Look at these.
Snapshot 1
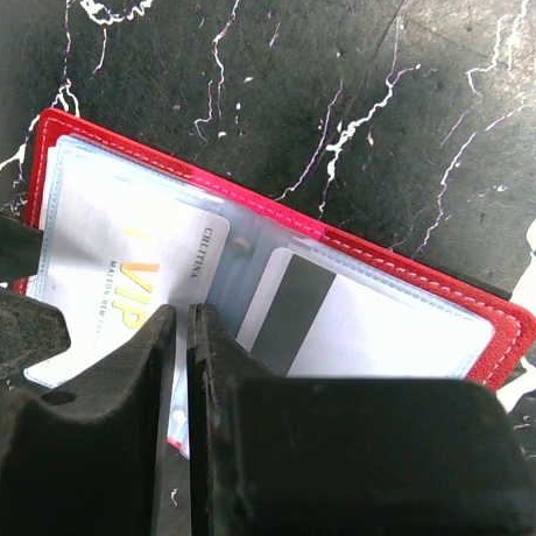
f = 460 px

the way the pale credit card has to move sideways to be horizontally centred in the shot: right.
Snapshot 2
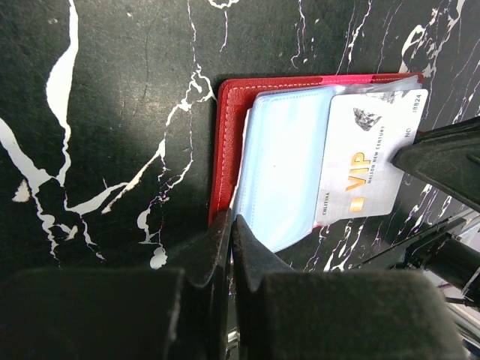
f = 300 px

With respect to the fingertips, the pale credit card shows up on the right side of the frame.
